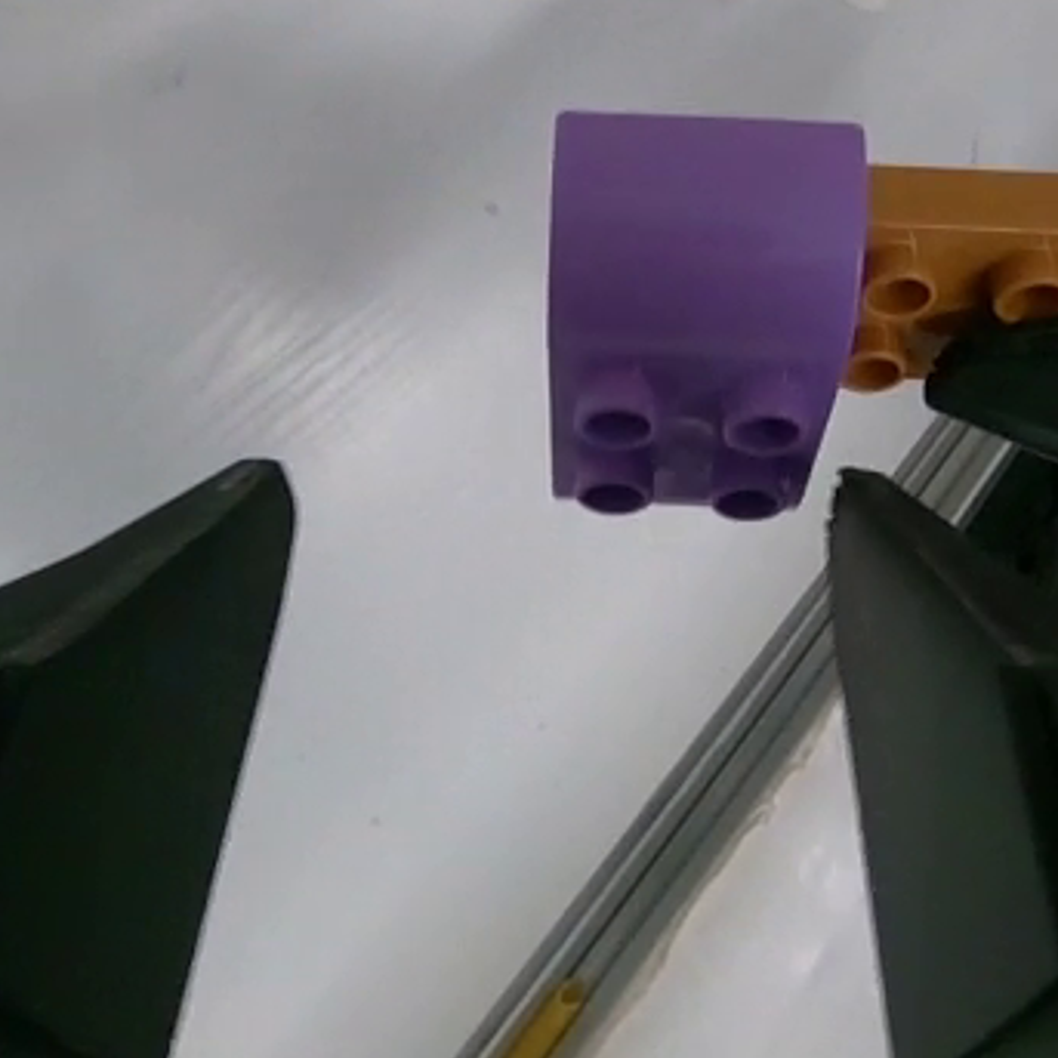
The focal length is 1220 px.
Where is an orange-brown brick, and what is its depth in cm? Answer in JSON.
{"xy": [970, 242], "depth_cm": 13.8}
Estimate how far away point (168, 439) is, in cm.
25.7
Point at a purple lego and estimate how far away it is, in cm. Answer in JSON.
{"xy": [701, 232], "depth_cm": 12.1}
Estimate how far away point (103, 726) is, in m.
0.096
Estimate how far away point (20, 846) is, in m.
0.083
